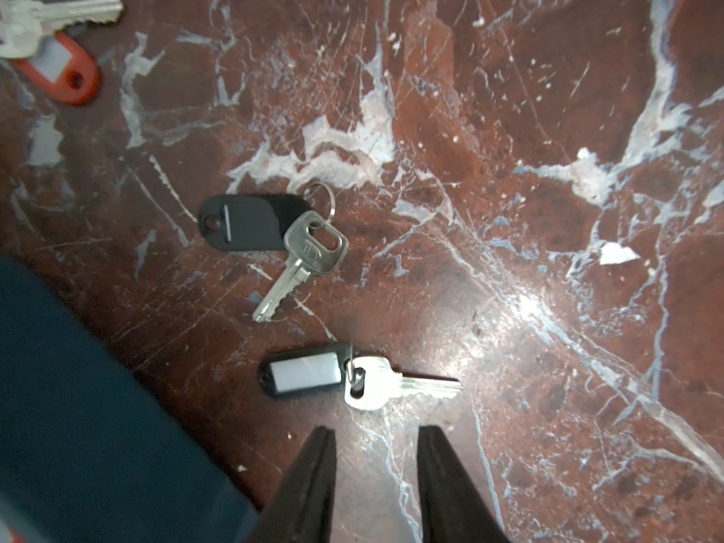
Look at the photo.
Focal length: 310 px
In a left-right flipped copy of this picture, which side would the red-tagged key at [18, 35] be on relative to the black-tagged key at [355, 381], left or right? right
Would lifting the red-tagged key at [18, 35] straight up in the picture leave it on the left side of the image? yes
